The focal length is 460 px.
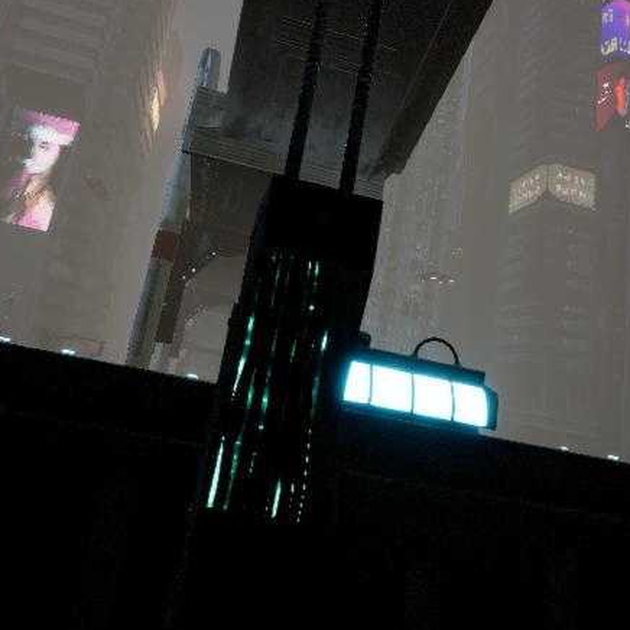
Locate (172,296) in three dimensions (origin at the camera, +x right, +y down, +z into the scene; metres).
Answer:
(-5.56, -0.70, 17.44)

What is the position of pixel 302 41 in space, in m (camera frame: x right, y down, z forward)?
(-0.30, -6.18, 10.18)

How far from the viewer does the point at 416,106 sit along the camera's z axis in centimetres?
1159

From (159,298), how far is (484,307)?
71997 mm

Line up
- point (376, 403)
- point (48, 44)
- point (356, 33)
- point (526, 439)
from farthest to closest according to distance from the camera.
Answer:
point (526, 439) > point (48, 44) > point (356, 33) > point (376, 403)

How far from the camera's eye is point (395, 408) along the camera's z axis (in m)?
3.08

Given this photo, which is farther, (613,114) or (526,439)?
(613,114)

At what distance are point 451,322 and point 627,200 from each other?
31509 millimetres

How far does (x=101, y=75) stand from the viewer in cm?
5634

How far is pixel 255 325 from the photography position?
2453 millimetres

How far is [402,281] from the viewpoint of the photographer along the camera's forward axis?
218ft

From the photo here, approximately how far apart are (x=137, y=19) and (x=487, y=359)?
7335 cm

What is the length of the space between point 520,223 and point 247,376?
85577 millimetres

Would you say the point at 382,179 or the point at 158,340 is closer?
the point at 382,179

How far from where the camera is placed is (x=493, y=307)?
264 feet

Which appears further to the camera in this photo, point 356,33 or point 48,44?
point 48,44

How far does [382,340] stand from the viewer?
65.1 m

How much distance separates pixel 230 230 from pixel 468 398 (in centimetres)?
1608

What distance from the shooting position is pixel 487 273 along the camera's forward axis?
3196 inches

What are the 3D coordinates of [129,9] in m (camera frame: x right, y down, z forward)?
(-25.94, -42.66, 60.19)

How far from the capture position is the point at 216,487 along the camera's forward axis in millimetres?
2446

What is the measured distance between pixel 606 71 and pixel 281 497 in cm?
10143

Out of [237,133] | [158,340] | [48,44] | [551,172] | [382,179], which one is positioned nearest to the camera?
[237,133]
